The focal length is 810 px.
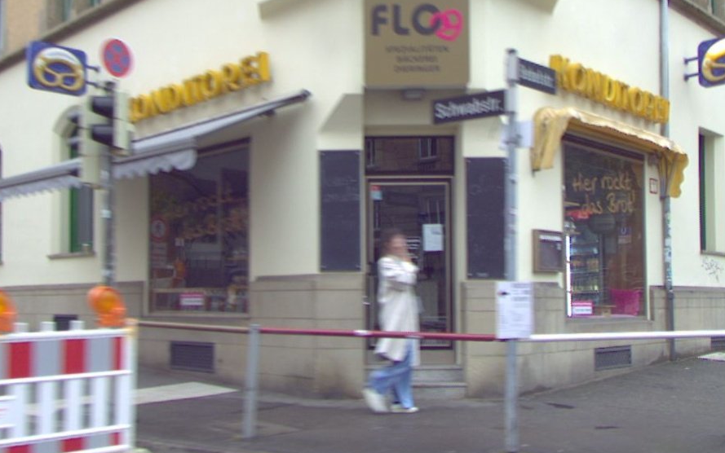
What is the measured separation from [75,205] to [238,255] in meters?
4.85

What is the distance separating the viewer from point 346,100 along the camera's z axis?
28.8 ft

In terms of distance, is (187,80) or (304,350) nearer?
(304,350)

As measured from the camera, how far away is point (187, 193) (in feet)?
38.9

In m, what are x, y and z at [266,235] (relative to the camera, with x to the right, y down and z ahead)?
(-1.14, 0.10, 9.52)

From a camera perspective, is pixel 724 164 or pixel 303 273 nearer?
pixel 303 273

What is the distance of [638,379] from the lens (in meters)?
9.73

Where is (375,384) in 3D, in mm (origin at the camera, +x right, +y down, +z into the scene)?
(117, 1487, 7849)

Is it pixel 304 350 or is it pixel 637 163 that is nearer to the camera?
pixel 304 350

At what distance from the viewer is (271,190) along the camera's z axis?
374 inches

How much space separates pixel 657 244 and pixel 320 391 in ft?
18.8

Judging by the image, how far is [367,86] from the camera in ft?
29.7

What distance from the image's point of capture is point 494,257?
893cm

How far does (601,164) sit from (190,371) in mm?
6917

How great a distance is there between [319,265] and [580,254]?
512 centimetres

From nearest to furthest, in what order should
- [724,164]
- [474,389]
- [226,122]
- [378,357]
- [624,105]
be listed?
[378,357] < [474,389] < [226,122] < [624,105] < [724,164]

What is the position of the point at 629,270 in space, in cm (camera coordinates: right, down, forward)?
(374, 60, 1165)

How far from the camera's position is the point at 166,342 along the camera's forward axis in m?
10.7

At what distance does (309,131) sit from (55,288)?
6.16m

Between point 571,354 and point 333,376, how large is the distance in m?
2.90

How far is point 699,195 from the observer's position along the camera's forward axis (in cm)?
1286

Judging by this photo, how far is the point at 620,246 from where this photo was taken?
11.7 m

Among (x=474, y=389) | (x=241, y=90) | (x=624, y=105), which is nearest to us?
(x=474, y=389)
